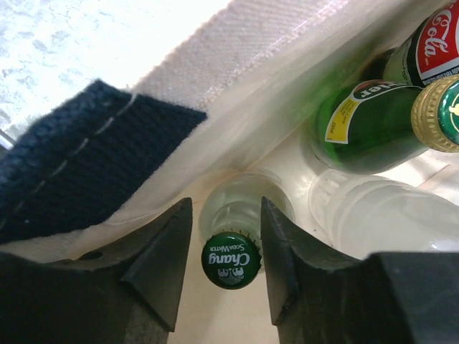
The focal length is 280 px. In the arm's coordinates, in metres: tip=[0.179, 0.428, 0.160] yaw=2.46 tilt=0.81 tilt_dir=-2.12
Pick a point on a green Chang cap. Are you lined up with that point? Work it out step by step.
Green Chang cap: pixel (231, 260)
Spot straight below the gripper: (229, 200)
Gap right in the image ≈ 0.008 m
Gap up in the image ≈ -0.021 m
Image right, in the arm's axes = (cos(yaw), sin(yaw)) = (cos(2.46), sin(2.46)) = (-0.777, 0.630)
Image up, in the arm's axes = (-sin(yaw), cos(yaw)) = (-0.630, -0.777)
Move = gap right · image right + gap up · image up = 0.008 · (-0.777, 0.630) + (-0.021) · (-0.630, -0.777) = (0.007, 0.021) m
New position = tip + move = (0.179, 0.428) + (0.007, 0.021) = (0.186, 0.449) m
Distance to move = √(0.007² + 0.021²) = 0.022 m
Lined up (within 0.02 m)? 0.022 ≥ 0.02, so no
